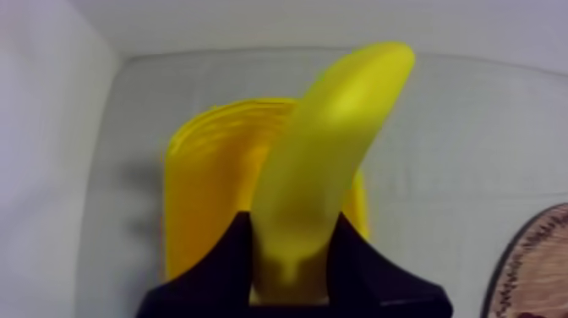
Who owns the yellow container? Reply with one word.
Unknown
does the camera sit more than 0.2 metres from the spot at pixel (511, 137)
yes
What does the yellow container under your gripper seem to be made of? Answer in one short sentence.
It seems to be made of plastic.
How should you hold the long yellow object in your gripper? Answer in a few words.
Gently but securely
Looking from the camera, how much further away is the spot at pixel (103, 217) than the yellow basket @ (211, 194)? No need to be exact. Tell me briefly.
I'd say 0.06 metres.
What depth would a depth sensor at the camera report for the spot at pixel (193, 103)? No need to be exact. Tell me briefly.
Somewhere near 0.47 metres.
